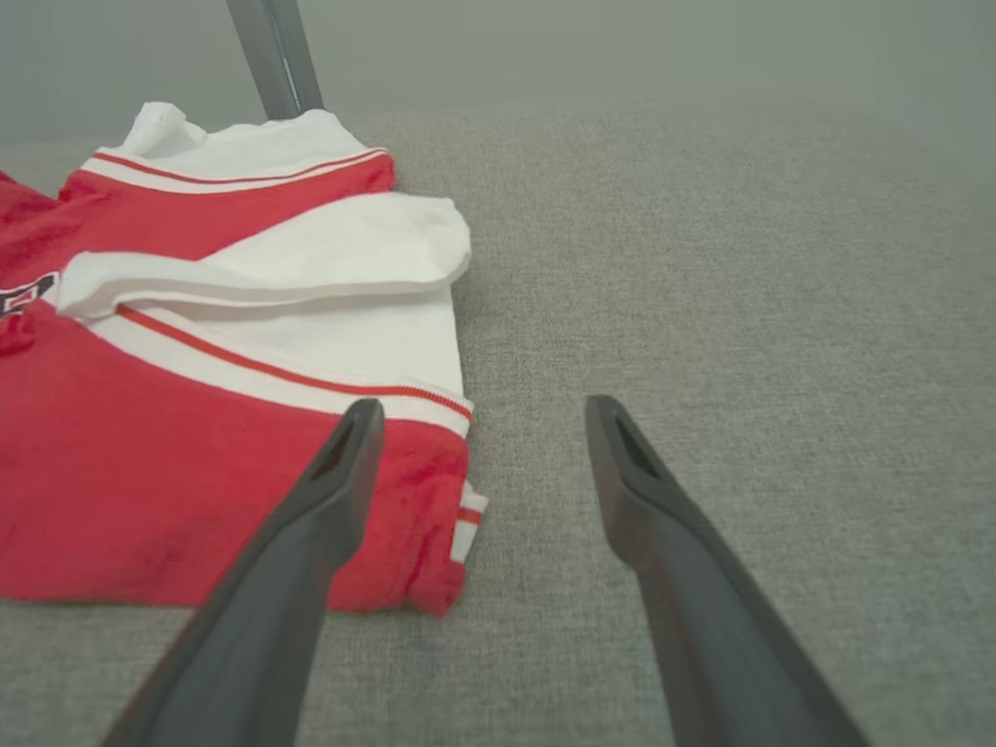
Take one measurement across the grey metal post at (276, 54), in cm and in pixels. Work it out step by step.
Physical span ~ 6.7 cm
Edge pixels: (248, 62), (307, 46)
Span in pixels = sqrt((307 - 248)**2 + (62 - 46)**2) = 61 px
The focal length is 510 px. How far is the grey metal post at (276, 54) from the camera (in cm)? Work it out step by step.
Depth = focal length * physical span / span in pixels = 510 * 6.7 / 61 = 56.0 cm
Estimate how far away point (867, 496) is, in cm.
14.4
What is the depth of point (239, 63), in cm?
54.6
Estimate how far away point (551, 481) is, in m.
0.150
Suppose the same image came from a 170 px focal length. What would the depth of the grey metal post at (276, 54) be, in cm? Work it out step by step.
Depth = focal length * physical span / span in pixels = 170 * 6.7 / 61 = 18.7 cm
